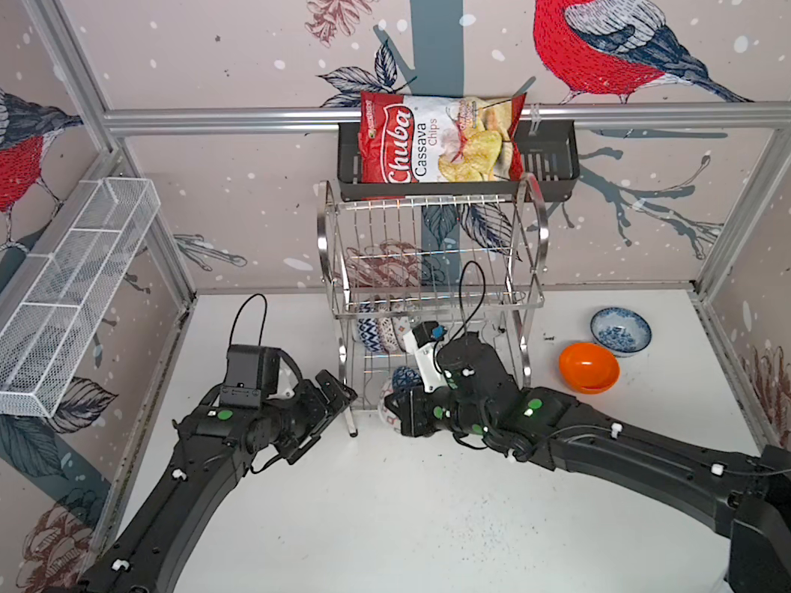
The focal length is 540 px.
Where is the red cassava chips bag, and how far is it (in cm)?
(404, 140), 90.8 cm
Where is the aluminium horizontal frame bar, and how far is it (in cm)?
(535, 114), 93.7 cm
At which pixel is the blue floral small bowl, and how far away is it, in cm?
(623, 330), 114.5 cm
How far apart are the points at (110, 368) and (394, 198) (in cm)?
60.9
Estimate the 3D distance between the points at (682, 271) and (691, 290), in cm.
5.0
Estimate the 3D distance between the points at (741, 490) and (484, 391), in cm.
26.0
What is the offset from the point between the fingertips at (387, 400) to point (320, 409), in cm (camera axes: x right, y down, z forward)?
-8.7, 0.6, -6.1
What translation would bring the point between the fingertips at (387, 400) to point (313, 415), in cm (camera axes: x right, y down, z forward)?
-9.8, 1.4, -5.7
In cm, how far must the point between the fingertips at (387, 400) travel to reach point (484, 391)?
22.1
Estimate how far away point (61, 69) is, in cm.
87.4
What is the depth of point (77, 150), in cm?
92.9
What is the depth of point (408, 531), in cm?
88.8
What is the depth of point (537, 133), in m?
0.968
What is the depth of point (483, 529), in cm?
88.6
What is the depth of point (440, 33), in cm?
89.6
